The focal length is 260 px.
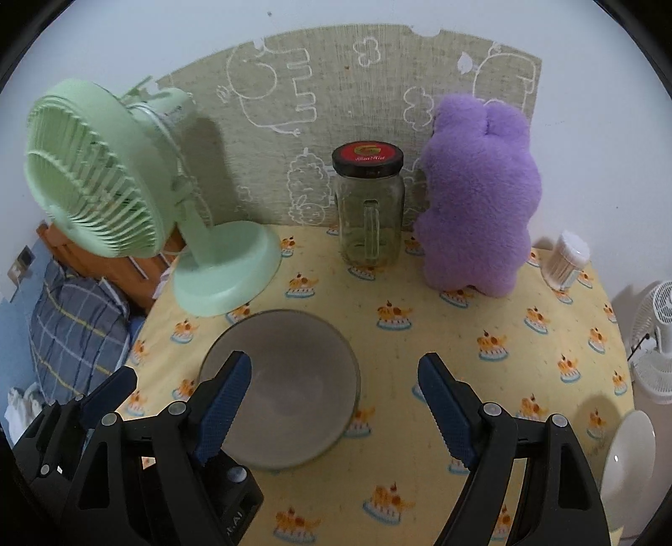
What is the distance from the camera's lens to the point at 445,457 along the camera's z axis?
176 mm

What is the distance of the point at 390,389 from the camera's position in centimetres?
22.3

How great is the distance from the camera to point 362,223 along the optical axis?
0.824ft

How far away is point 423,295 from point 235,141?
314 millimetres

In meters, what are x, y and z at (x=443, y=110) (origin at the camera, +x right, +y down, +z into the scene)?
(0.113, -0.183, 0.204)

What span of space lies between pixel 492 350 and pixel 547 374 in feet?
0.258

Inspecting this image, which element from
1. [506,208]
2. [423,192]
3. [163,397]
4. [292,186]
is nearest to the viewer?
[506,208]

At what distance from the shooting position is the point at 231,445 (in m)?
0.146

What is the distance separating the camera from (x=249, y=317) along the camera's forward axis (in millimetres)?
207

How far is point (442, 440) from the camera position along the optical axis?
186 mm

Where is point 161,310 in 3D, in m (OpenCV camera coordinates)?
(-0.246, 0.032, 0.308)

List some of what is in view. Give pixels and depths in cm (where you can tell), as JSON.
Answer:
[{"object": "white dish", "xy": [629, 453]}, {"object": "table", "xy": [482, 365], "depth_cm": 22.3}, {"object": "grey bowl", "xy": [290, 386], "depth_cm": 19.9}, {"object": "clear glass jar", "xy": [369, 223]}, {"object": "purple plush toy", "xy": [478, 201], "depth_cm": 20.5}, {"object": "patterned wall panel", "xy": [336, 84], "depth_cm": 22.1}]

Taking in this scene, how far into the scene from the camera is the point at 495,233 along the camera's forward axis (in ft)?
0.692

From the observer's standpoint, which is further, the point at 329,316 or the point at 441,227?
the point at 329,316

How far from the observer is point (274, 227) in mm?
386

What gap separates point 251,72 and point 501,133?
0.286 meters

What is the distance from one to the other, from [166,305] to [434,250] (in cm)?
35.4

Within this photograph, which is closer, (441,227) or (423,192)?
(441,227)
